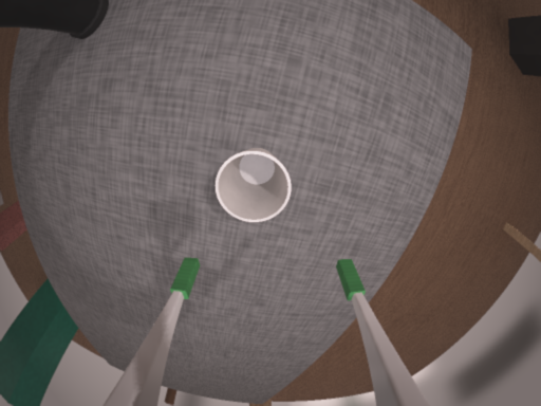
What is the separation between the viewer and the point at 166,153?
27.8 cm

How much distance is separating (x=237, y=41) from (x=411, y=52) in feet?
0.842

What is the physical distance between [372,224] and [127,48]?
49.1 centimetres

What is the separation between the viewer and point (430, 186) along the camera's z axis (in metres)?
0.303

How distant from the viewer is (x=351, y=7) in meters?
0.188

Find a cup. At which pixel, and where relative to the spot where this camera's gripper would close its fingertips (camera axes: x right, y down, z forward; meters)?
[253, 185], offset (-0.023, -0.061, 0.172)

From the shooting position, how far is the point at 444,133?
10.29 inches

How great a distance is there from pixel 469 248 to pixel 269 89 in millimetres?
2078

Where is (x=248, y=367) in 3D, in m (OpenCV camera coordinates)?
(-0.076, 0.577, 0.582)

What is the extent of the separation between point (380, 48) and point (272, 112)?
190 millimetres

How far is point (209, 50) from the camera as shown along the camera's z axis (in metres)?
0.219

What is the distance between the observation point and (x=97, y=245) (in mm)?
354

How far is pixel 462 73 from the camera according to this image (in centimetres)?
21.0

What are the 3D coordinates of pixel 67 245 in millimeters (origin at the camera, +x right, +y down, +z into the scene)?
(-532, 112, 360)

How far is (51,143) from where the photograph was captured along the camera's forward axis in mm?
252

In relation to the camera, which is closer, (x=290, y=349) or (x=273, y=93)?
(x=273, y=93)

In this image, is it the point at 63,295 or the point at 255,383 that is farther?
the point at 255,383

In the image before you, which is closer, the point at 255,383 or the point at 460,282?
the point at 255,383
